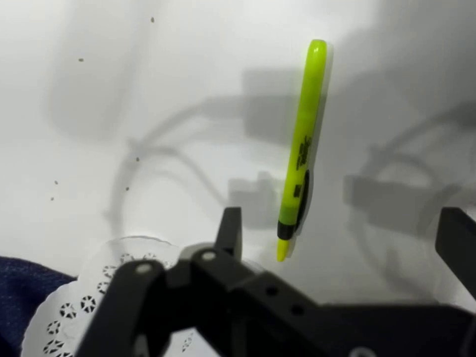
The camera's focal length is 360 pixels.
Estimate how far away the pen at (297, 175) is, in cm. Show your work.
Physical size ≈ 15.1 cm
Edges: (283, 260), (321, 40)
Apparent size = √((321 - 283)² + (260 - 40)²) = 223 px
Distance from the camera = focal length × physical size / apparent size = 360 × 15.1 / 223 = 24.4 cm
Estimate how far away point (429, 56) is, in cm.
21.3
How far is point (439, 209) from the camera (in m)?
0.248
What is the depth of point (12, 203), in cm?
27.6
